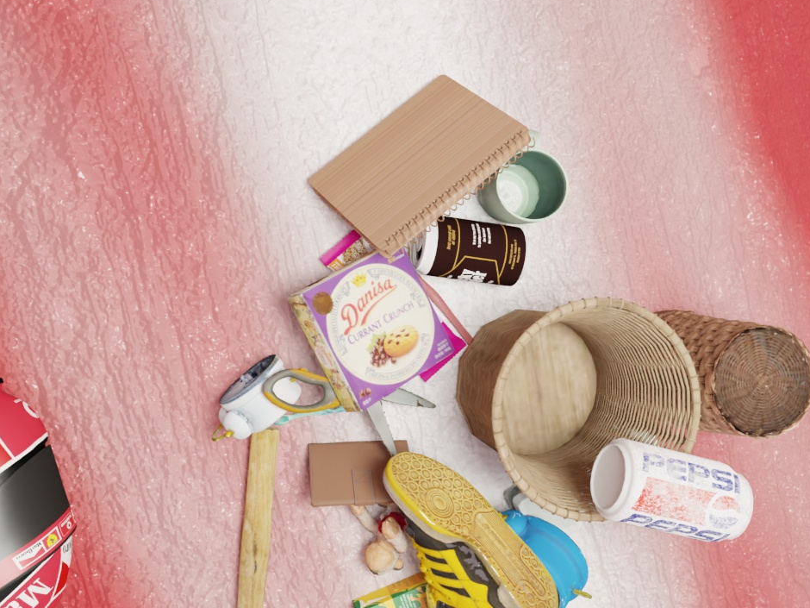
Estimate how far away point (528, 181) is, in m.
0.883
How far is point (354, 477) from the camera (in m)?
0.911
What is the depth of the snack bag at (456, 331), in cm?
94.6
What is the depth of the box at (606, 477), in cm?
97.4
